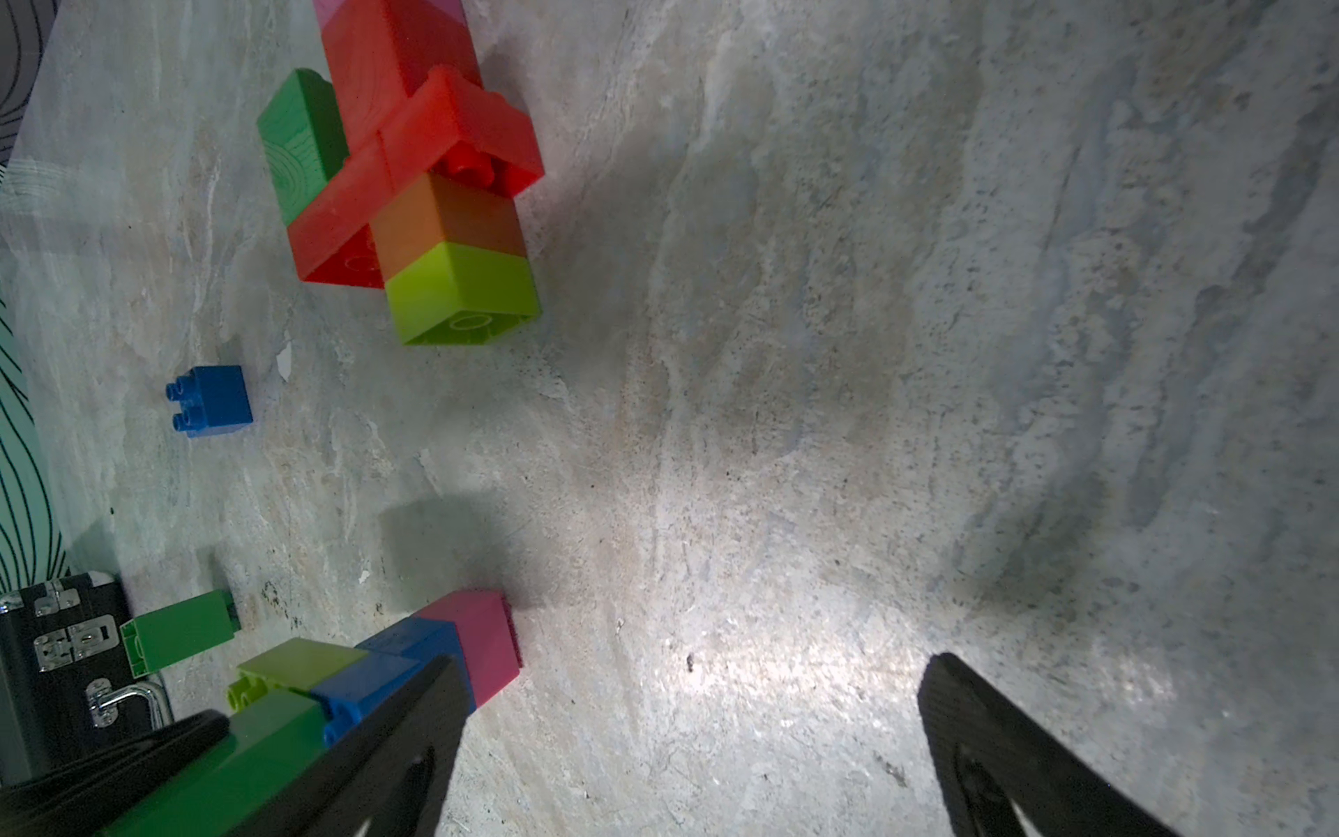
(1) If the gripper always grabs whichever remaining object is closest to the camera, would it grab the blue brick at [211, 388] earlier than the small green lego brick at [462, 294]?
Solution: no
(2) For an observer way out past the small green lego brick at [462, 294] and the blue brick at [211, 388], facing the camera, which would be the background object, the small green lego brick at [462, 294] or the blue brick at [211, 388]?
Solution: the small green lego brick
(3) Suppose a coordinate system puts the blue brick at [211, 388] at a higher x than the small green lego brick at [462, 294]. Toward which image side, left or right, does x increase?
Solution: left
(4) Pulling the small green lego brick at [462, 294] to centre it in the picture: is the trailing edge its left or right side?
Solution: left
